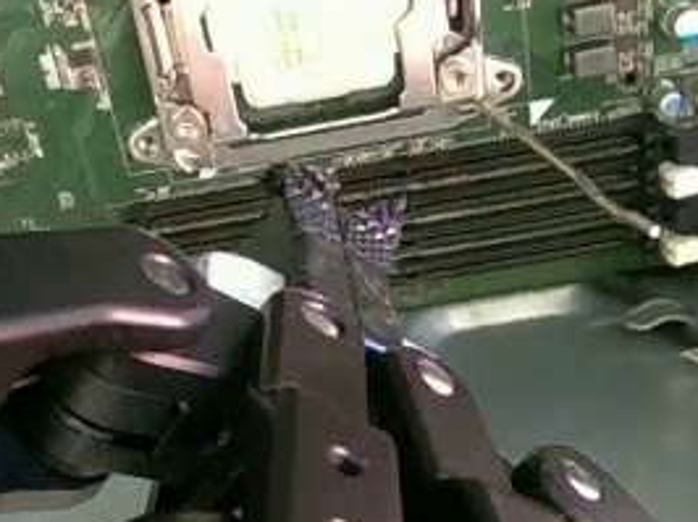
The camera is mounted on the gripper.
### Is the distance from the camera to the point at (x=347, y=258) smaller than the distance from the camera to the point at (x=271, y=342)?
no

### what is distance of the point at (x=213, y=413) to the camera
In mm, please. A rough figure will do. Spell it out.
one hundred twelve millimetres

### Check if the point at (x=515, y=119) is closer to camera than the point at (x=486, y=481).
no

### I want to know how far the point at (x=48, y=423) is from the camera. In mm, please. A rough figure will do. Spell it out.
one hundred three millimetres

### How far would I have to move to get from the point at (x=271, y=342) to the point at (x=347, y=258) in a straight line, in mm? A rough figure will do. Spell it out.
forty millimetres

